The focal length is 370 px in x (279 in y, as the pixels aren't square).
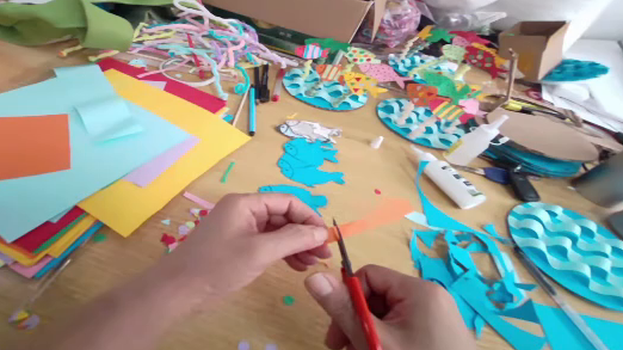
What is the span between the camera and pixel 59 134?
377 mm

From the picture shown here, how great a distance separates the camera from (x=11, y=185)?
331 millimetres

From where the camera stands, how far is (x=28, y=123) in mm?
374

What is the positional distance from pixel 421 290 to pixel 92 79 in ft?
1.54

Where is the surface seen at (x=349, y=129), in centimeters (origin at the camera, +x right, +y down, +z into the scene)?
(5.4, -8.6, 55.0)

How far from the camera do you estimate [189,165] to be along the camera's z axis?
40.9 cm

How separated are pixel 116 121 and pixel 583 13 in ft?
3.35

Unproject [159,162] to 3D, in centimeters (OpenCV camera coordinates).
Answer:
(-16.3, -1.6, 39.4)

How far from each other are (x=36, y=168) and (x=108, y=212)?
99 millimetres

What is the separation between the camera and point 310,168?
0.47m

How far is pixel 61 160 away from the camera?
0.36m

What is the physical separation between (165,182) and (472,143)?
15.67 inches

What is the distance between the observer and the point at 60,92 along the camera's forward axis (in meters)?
0.41

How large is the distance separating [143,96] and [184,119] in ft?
0.25

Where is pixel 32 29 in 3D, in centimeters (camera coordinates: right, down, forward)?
(-40.8, -26.9, 44.7)

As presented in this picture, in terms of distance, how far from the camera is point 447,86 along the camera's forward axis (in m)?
0.60

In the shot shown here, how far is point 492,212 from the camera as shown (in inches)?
20.40

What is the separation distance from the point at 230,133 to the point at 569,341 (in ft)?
1.33
